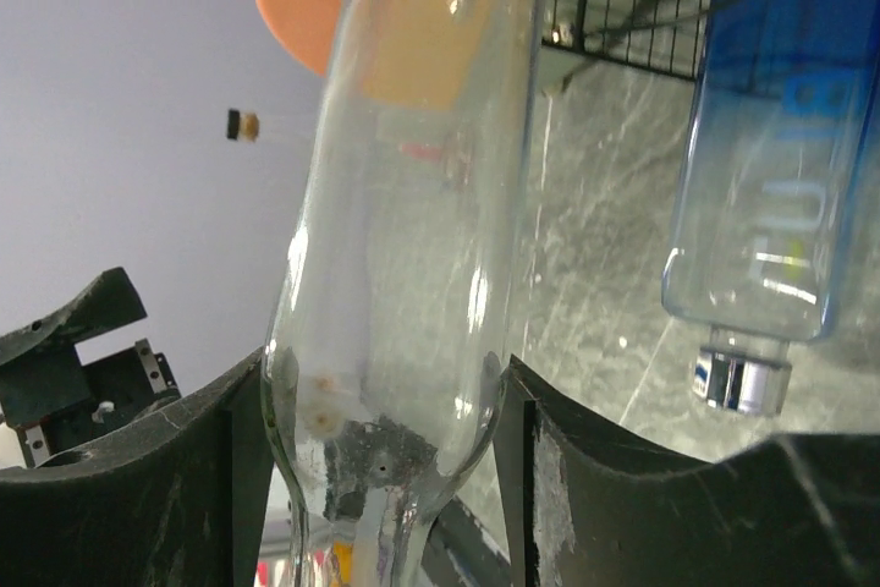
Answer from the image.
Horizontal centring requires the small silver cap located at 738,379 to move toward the left.
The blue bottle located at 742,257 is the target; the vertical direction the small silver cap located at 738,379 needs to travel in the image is up.
